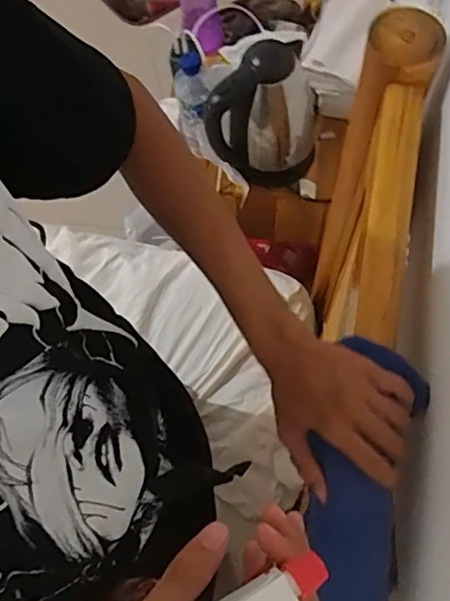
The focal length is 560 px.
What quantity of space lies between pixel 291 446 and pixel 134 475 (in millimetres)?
122

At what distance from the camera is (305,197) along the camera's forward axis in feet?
3.41

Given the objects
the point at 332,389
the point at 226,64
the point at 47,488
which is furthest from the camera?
the point at 226,64

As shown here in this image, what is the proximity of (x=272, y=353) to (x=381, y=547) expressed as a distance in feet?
0.56

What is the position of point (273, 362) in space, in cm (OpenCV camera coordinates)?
(4.0, 5.0, 44.9)

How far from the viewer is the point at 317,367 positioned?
0.42 m

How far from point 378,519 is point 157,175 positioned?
0.32 metres

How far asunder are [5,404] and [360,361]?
0.833 feet

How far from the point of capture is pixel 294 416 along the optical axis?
0.44 meters

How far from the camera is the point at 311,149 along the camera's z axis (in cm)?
110.2

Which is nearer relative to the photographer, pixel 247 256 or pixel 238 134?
pixel 247 256

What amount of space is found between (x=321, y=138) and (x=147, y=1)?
115.1cm

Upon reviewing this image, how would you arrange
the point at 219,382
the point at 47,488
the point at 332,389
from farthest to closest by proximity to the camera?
the point at 219,382 > the point at 332,389 > the point at 47,488

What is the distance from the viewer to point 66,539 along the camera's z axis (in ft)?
1.16

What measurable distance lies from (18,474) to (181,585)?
138mm

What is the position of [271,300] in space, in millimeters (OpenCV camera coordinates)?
(38, 0, 445)

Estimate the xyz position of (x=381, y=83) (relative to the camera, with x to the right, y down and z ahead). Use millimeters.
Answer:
(157, -217, 559)

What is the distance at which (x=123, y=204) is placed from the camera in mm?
1572

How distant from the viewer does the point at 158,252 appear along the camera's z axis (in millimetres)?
1072

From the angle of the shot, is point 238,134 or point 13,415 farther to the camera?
point 238,134

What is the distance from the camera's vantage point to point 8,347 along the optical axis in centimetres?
31.8

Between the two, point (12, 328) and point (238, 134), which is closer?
point (12, 328)

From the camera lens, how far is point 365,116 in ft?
2.01
